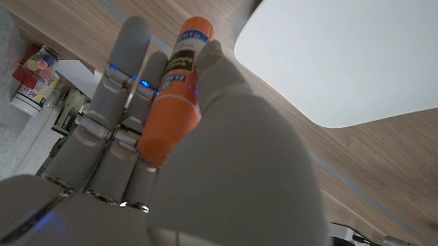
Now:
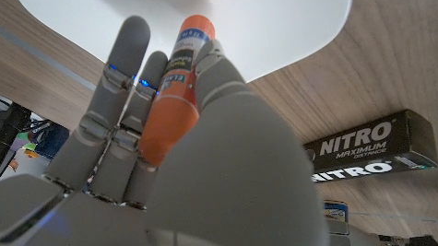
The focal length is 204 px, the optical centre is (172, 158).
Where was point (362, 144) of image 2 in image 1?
out of view
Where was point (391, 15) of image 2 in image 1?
out of view
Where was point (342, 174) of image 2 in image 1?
out of view
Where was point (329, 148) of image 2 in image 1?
out of view
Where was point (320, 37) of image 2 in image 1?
out of view
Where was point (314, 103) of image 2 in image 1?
out of view
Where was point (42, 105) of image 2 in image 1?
hidden
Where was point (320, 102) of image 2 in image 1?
out of view
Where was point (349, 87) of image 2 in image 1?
out of view
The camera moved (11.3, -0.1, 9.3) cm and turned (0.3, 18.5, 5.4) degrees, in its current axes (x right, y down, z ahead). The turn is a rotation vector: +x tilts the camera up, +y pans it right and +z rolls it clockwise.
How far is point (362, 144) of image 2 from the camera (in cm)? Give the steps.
Match in image 1: out of view, so can't triangulate
Depth ~ 22.6 cm
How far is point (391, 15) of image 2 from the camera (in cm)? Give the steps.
Match in image 1: out of view, so can't triangulate
Depth ~ 13.8 cm
